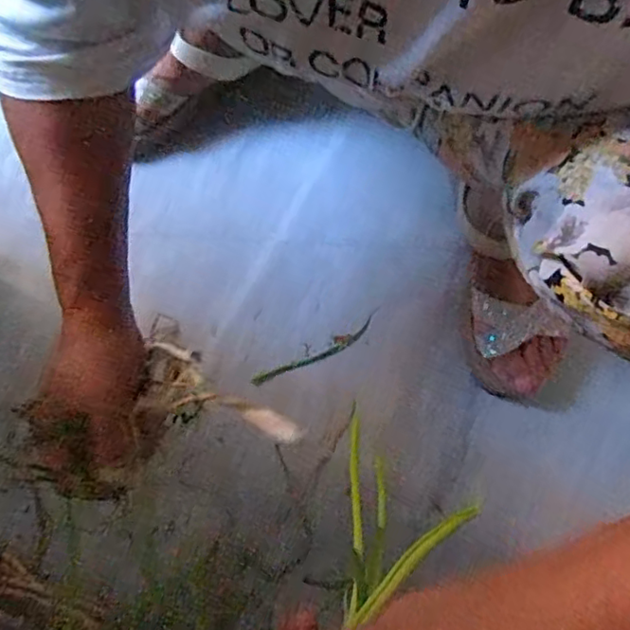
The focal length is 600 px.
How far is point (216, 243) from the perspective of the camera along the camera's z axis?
2.009ft

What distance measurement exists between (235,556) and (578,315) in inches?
16.06

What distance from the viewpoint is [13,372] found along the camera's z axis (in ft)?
1.961

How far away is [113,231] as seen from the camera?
39.6 centimetres

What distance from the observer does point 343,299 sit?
23.41 inches

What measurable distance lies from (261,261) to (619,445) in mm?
395

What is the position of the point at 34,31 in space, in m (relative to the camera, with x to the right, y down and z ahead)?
(-0.154, -0.156, 0.336)

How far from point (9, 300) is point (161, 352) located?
0.299m

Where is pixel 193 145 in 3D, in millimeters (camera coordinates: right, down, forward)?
(-124, -174, 619)

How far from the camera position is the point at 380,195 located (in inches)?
24.25

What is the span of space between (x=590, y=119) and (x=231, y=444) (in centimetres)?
43.2

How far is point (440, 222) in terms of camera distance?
596mm

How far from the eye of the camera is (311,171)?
24.71 inches

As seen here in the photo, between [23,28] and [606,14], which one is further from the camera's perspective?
[23,28]

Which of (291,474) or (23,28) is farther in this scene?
(291,474)

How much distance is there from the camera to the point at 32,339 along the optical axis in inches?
23.89

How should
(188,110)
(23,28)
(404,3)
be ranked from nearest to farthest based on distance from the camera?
1. (404,3)
2. (23,28)
3. (188,110)

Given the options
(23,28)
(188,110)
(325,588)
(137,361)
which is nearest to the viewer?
(23,28)

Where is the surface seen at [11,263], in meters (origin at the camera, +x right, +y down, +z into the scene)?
(-0.307, -0.052, 0.616)

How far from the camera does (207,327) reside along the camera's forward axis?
1.929ft

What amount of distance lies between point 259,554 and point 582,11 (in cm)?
48.9

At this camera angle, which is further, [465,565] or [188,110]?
[188,110]

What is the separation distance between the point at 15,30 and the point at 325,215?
1.102 feet
